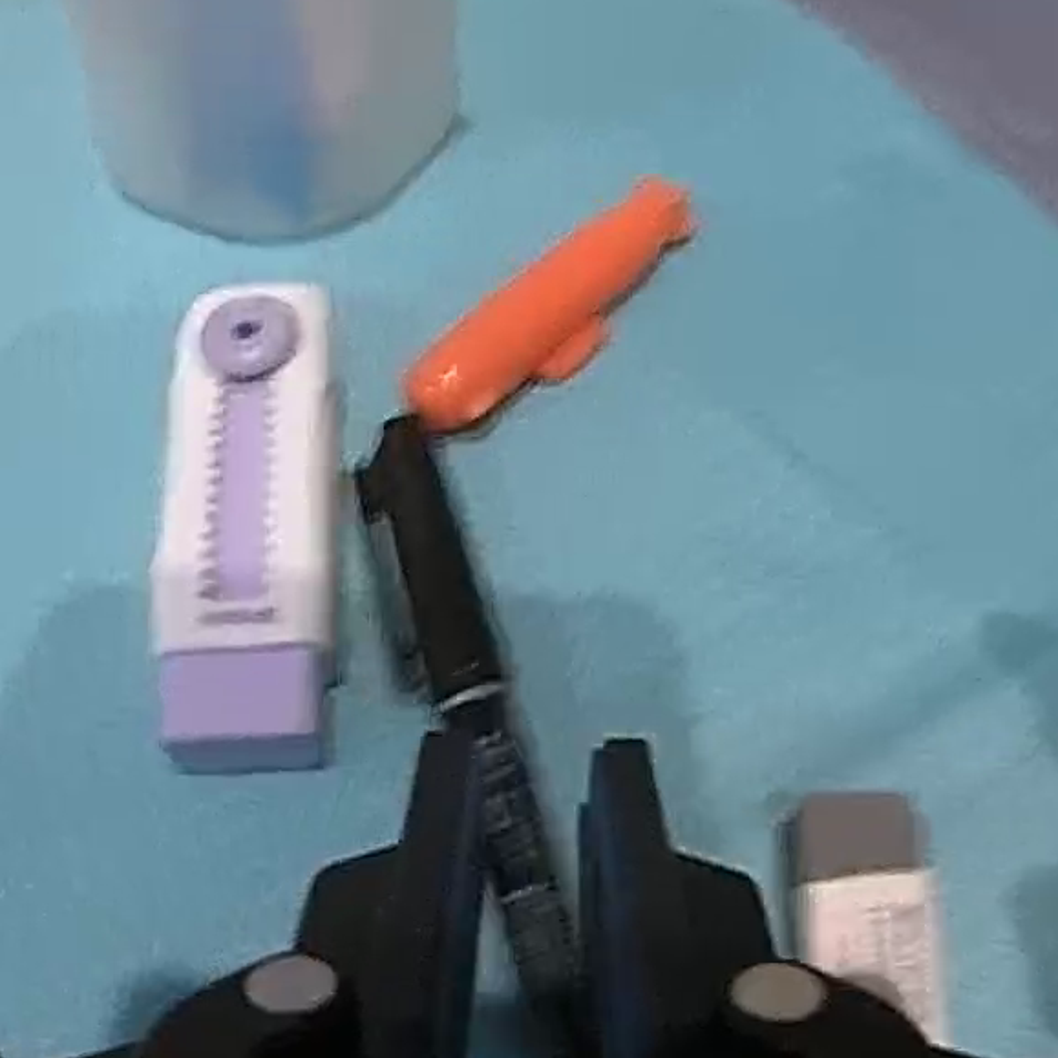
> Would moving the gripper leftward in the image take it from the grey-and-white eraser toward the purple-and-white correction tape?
yes
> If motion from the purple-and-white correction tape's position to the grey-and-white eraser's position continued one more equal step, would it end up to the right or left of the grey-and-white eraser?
right
